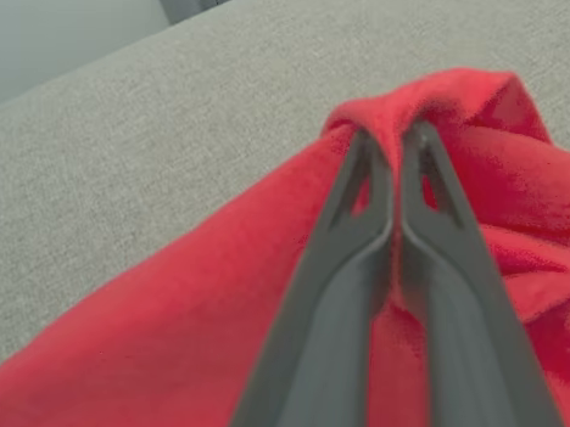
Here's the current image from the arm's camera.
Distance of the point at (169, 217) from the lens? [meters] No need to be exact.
approx. 0.30 m
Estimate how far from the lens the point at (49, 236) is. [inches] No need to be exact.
approx. 12 in
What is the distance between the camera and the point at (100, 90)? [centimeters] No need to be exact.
approx. 38 cm
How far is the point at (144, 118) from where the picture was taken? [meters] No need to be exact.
approx. 0.35 m
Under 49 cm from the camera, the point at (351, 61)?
yes
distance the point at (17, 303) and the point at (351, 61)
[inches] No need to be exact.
approx. 8 in
